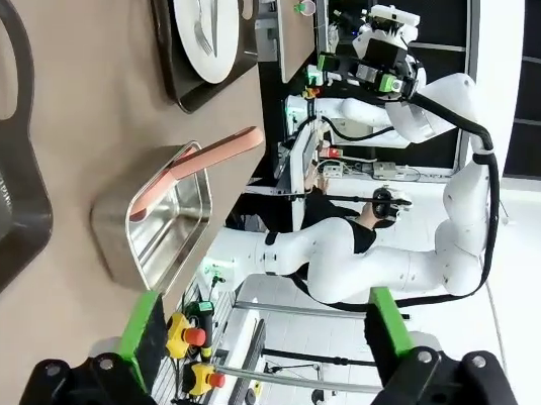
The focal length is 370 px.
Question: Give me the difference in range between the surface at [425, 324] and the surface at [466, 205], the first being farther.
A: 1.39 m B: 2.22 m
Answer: B: 2.22 m

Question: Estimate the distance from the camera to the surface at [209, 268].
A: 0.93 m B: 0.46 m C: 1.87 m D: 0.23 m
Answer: A: 0.93 m

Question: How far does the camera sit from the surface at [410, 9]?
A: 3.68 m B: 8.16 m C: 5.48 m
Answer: A: 3.68 m

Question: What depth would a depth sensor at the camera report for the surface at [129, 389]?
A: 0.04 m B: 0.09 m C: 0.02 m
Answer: B: 0.09 m

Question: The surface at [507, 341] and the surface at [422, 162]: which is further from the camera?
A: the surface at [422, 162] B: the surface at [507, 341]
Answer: A: the surface at [422, 162]

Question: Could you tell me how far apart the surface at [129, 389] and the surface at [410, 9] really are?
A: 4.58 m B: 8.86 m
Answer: A: 4.58 m

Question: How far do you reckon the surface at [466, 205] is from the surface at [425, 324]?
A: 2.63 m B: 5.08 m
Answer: A: 2.63 m

